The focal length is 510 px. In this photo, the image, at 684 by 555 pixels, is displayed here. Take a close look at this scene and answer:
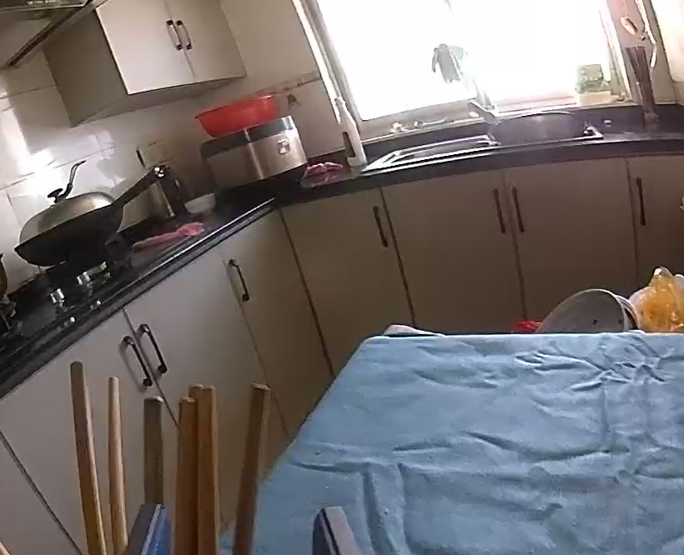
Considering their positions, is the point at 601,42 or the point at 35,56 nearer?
the point at 35,56

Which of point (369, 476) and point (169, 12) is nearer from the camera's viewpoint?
point (369, 476)

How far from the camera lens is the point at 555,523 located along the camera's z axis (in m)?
0.305

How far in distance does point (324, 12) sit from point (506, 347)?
189.3 centimetres

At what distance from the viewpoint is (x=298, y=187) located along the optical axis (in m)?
1.698

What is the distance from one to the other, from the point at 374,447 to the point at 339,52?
1.952m

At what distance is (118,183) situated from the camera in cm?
175.7

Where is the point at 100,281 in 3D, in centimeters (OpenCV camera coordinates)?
(-58.6, -0.7, 116.2)

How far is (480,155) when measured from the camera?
1395 mm

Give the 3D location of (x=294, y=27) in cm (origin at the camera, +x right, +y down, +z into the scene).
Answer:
(-14.6, -104.8, 195.3)

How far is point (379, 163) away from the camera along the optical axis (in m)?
1.698

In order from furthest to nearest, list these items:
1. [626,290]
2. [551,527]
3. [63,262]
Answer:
[626,290] → [63,262] → [551,527]

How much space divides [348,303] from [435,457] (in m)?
1.339

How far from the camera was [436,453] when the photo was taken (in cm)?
40.6

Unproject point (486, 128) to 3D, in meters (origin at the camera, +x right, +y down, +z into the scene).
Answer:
(0.530, -0.546, 1.750)

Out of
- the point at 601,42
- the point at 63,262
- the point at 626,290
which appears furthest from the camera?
the point at 601,42

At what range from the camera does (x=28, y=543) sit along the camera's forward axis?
0.719 metres

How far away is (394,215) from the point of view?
5.092ft

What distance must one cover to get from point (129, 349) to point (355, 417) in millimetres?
734

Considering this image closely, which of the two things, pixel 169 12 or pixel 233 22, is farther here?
pixel 233 22

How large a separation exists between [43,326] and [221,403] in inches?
22.18

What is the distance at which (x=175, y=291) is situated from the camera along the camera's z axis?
47.31 inches

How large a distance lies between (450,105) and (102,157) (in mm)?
1333
